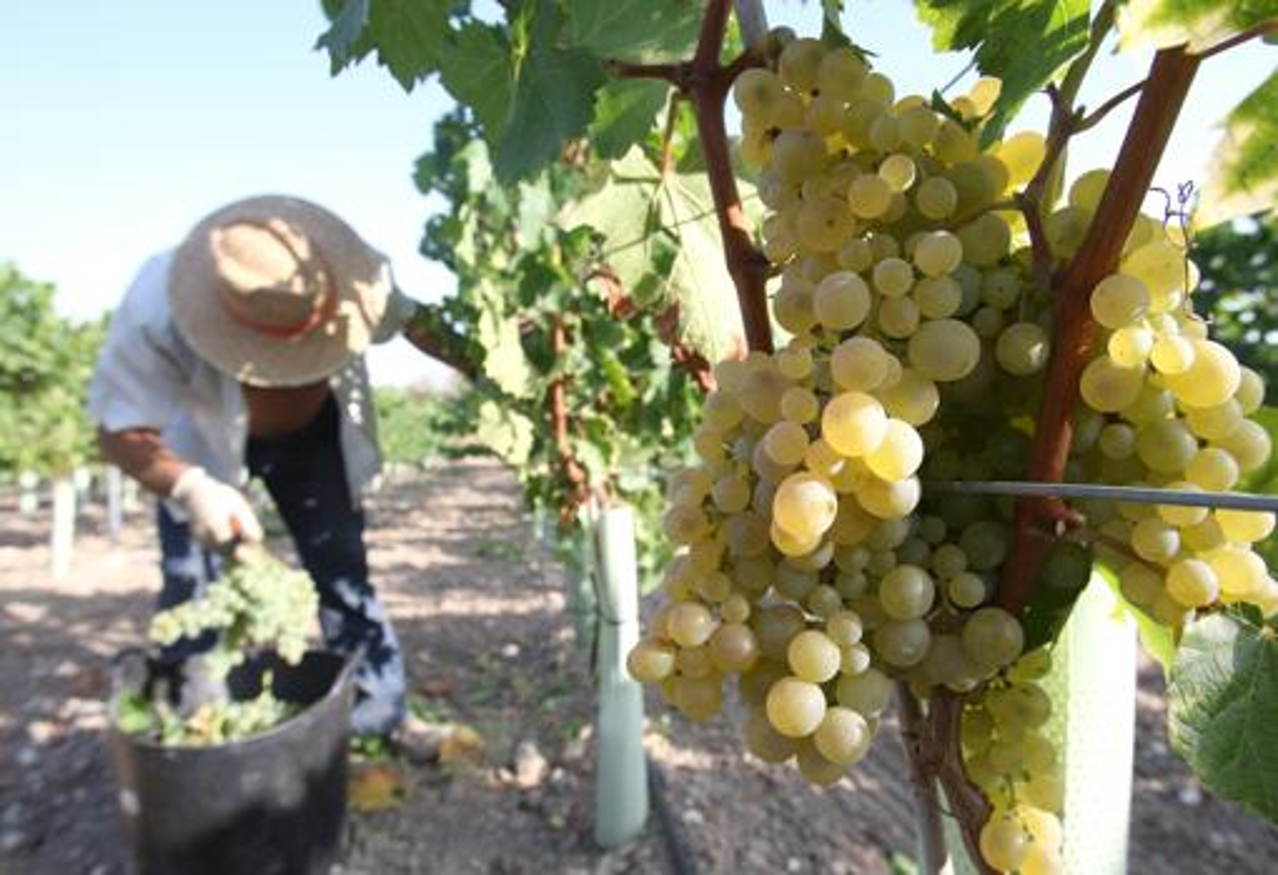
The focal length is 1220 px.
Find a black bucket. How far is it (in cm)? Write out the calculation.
Position in the image: (246, 783)
Endpoints: (134, 856), (349, 718)
Span in the image = √((349 − 134)² + (856 − 718)²) = 255 px
Actual span ≈ 39.2 cm
Distance = focal length × actual span / span in the image = 1220 × 39.2 / 255 = 187.5 cm
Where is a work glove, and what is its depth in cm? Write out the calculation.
Position in the image: (214, 510)
Endpoints: (179, 480), (259, 540)
Span in the image = √((259 − 179)² + (540 − 480)²) = 100 px
Actual span ≈ 16.8 cm
Distance = focal length × actual span / span in the image = 1220 × 16.8 / 100 = 205.0 cm
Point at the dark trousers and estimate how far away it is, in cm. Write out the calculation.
Position in the image: (319, 552)
Endpoints: (249, 442), (397, 723)
Span in the image = √((397 − 249)² + (723 − 442)²) = 318 px
Actual span ≈ 65.6 cm
Distance = focal length × actual span / span in the image = 1220 × 65.6 / 318 = 251.7 cm
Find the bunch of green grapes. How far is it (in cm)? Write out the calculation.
Position in the image: (246, 613)
Endpoints: (151, 635), (316, 597)
Span in the image = √((316 − 151)² + (635 − 597)²) = 169 px
Actual span ≈ 27.6 cm
Distance = focal length × actual span / span in the image = 1220 × 27.6 / 169 = 199.2 cm
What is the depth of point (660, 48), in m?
0.939
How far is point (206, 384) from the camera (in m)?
2.199
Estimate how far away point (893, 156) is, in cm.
80.2
